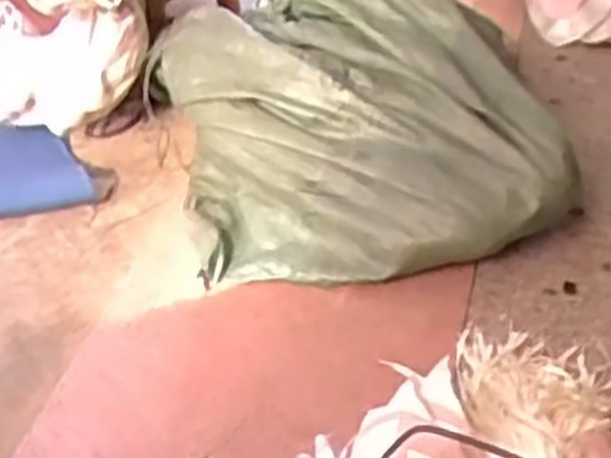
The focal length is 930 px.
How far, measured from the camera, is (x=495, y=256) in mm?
1387

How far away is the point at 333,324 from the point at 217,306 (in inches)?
6.72

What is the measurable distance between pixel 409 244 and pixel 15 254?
2.076ft

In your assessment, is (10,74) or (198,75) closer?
(198,75)

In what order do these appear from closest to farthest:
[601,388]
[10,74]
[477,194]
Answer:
[601,388] < [477,194] < [10,74]

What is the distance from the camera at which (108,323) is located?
1.333 metres

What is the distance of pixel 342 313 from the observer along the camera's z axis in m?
1.323

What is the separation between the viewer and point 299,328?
131.1cm

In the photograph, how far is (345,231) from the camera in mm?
1362

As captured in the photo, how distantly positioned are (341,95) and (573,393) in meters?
0.597

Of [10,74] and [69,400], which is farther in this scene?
[10,74]

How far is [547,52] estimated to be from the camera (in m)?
2.053

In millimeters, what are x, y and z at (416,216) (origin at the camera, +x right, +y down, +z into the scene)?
(158, -17, 1309)

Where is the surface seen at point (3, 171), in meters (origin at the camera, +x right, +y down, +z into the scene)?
(-0.537, -0.102, 1.683)

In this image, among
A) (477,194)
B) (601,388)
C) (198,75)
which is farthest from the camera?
(198,75)

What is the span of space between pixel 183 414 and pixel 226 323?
0.173 meters

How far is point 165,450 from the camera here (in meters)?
1.143

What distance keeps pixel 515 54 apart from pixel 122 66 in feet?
2.942

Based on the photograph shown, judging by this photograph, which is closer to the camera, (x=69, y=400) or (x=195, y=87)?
(x=69, y=400)

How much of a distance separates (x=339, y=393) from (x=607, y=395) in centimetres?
35.2

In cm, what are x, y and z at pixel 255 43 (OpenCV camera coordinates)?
(-8.1, -30.5, 154.6)

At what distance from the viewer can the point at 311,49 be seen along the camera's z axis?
153.5 cm

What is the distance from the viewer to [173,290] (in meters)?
1.385
